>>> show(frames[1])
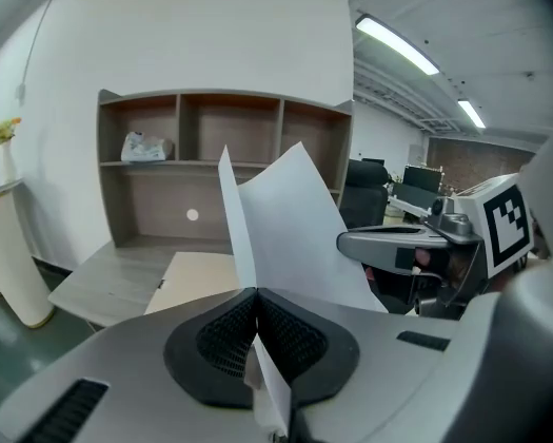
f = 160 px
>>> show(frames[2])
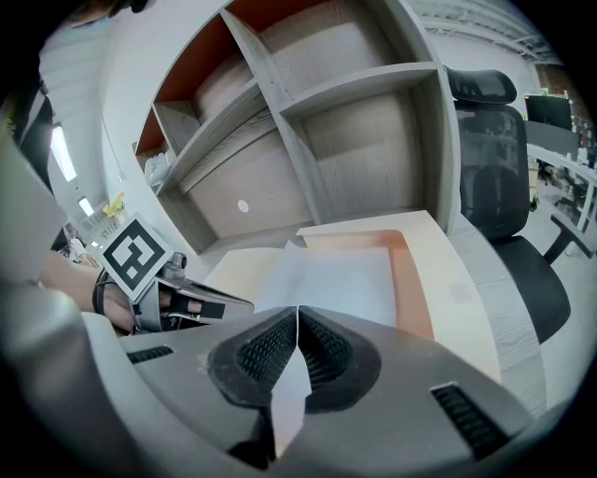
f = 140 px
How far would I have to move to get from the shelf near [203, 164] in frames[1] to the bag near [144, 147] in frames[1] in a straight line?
The segment joining the shelf near [203, 164] in frames[1] and the bag near [144, 147] in frames[1] has a length of 7.9 inches.
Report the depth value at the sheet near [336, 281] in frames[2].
Looking through the camera, the sheet near [336, 281] in frames[2] is about 8.8 inches away.
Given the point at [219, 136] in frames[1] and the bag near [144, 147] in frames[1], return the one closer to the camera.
Of the point at [219, 136] in frames[1] and the bag near [144, 147] in frames[1], the one in front from the camera's view is the bag near [144, 147] in frames[1].
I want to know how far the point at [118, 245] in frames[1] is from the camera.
Looking through the camera, the point at [118, 245] in frames[1] is about 18.2 inches away.
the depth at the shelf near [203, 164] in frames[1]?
Relative to the camera, the shelf near [203, 164] in frames[1] sits at a depth of 16.7 inches.
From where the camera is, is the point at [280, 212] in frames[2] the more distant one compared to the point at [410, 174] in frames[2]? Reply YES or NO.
YES
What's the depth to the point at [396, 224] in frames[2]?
By my estimate, the point at [396, 224] in frames[2] is 7.5 inches from the camera.
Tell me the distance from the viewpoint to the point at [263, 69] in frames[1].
Seen from the camera, the point at [263, 69] in frames[1] lies at a depth of 17.5 inches.
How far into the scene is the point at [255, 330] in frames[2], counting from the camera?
The photo places the point at [255, 330] in frames[2] at a depth of 2.6 inches.
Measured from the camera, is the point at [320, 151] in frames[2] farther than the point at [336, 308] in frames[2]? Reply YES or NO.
YES
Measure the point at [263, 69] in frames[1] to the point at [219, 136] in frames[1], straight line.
The real-world distance between the point at [263, 69] in frames[1] and the point at [219, 136] in frames[1] is approximately 12.5 inches.
